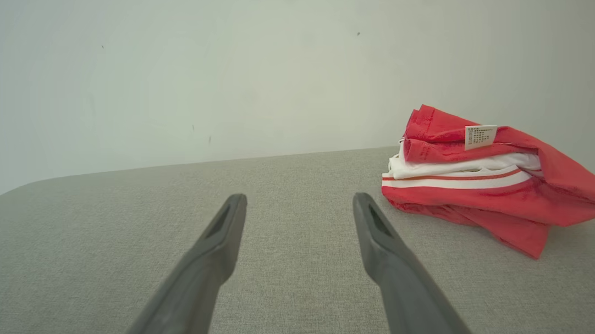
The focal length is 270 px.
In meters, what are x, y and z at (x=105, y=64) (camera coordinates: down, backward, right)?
(-0.223, -0.623, -0.418)

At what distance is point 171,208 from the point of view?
39.1cm

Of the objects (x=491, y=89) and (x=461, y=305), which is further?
(x=491, y=89)

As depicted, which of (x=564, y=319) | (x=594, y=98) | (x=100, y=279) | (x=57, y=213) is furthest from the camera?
(x=594, y=98)

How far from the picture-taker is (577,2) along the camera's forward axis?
508 mm

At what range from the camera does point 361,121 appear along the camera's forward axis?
626 mm

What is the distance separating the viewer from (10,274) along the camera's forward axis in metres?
0.310

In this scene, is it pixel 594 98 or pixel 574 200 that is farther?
pixel 594 98

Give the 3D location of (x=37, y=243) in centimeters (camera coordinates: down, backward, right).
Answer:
(10.4, -36.4, -35.6)

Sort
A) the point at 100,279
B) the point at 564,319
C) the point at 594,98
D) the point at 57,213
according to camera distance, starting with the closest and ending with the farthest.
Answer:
the point at 564,319
the point at 100,279
the point at 57,213
the point at 594,98

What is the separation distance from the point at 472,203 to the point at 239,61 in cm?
52.9

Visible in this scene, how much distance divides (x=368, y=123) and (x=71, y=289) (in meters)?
0.576

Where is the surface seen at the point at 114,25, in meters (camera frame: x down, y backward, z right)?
(-0.291, -0.593, -0.377)

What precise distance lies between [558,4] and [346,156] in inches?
20.44

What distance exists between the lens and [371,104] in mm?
612

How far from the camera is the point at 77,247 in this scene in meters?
0.338

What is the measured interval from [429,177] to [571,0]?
0.574 metres

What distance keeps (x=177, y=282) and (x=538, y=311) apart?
0.244 m

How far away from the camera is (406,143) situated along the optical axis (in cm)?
29.5

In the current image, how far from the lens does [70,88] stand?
2.119 ft

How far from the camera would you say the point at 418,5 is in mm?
544

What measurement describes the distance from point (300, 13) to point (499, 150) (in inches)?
18.41

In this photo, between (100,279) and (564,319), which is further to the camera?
(100,279)
